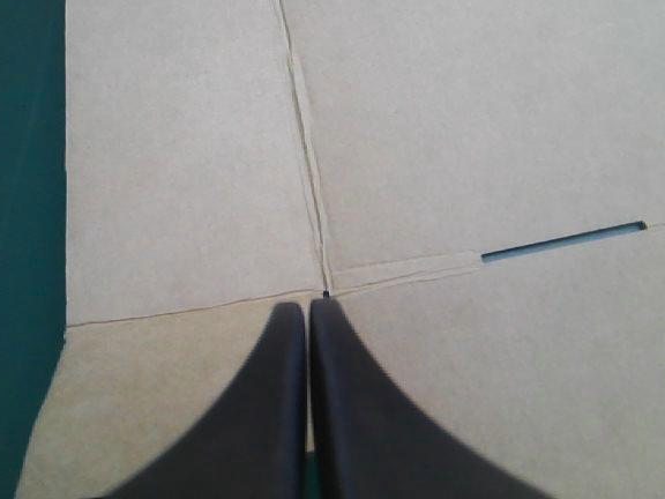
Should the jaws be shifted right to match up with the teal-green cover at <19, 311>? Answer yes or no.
No
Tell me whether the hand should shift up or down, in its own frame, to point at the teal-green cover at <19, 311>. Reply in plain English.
For pointing at the teal-green cover at <19, 311>, the required vertical shift in gripper coordinates is down.
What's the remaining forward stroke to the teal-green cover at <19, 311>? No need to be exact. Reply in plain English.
To be level with the teal-green cover at <19, 311>, the gripper must still advance 9 cm.
